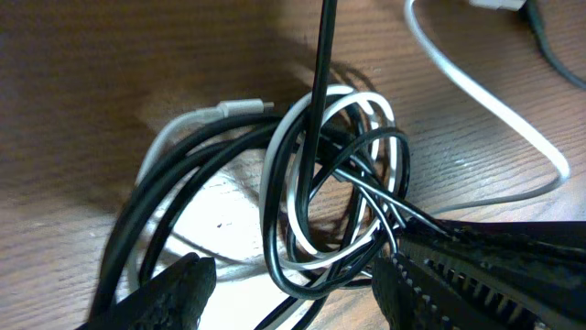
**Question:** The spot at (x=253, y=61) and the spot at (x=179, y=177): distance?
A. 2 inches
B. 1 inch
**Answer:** A

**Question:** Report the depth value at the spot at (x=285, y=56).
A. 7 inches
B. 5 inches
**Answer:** B

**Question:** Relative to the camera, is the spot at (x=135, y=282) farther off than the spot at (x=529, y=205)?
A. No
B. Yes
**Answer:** A

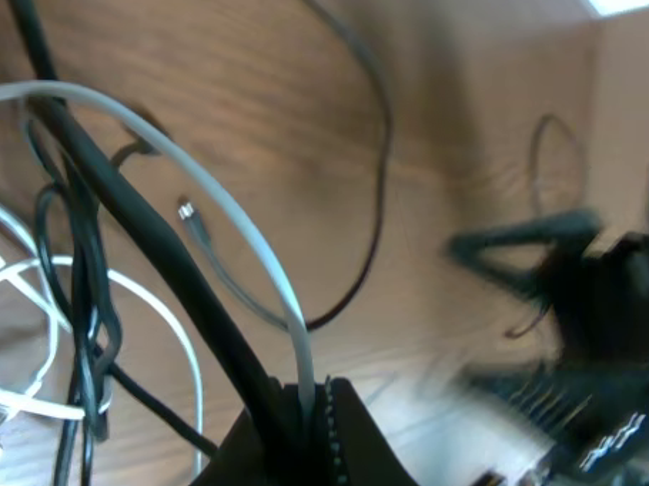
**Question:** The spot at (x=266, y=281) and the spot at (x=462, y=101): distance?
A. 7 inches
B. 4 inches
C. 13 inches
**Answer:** C

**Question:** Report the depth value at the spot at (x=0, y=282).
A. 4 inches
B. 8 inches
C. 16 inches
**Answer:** B

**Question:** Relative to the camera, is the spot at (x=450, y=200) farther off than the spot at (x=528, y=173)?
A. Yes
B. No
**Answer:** B

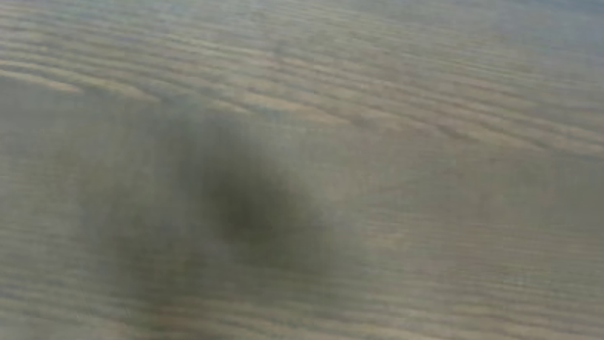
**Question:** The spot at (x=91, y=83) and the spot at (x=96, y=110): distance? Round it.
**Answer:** 1 inch

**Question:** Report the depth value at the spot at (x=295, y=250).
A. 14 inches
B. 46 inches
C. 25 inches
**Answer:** A

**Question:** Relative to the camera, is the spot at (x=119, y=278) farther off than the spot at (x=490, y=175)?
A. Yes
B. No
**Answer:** B

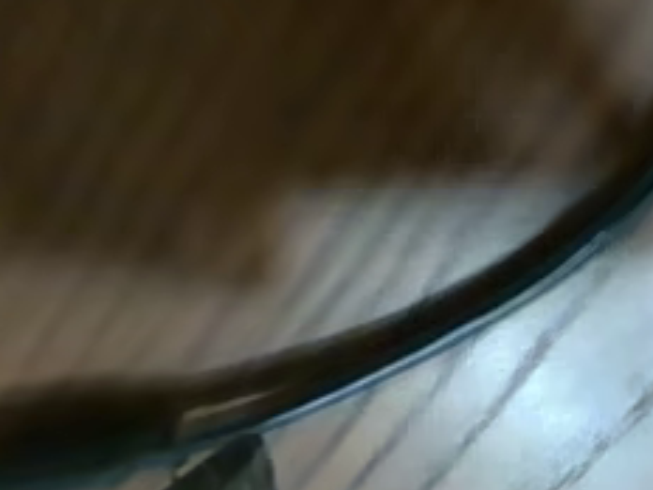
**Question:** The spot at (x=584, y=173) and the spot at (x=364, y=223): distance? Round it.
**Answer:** 1 inch

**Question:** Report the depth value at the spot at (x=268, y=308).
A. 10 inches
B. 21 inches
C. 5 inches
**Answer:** C

